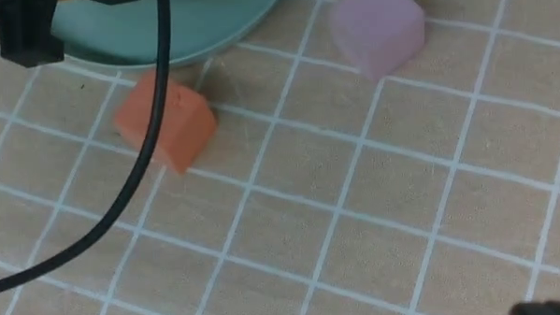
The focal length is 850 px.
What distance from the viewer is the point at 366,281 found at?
416 millimetres

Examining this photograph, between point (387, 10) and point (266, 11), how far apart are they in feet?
0.235

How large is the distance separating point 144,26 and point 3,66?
92mm

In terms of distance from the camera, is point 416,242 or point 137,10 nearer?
point 416,242

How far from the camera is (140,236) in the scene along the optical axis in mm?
446

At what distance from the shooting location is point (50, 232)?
1.498 ft

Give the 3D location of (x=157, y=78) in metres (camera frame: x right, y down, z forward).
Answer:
(-0.061, -0.039, 0.418)

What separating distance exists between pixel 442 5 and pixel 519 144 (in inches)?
3.65

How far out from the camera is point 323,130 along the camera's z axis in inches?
17.88

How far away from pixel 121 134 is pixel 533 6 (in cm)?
23.6

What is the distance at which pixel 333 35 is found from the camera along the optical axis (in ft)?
1.527

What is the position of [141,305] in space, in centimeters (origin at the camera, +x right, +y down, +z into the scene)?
(-7.1, 7.6, 43.0)

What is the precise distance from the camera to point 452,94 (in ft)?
1.478

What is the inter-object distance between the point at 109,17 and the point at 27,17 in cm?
13.3

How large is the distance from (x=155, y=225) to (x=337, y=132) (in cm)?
10.9

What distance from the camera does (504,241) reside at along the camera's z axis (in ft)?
1.357

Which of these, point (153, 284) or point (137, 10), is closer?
point (153, 284)

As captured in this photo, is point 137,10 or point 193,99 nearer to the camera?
point 193,99

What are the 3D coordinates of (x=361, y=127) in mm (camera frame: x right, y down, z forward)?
(43, -16, 451)

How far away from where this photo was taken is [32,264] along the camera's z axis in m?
0.450

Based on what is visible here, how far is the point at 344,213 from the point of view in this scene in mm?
433
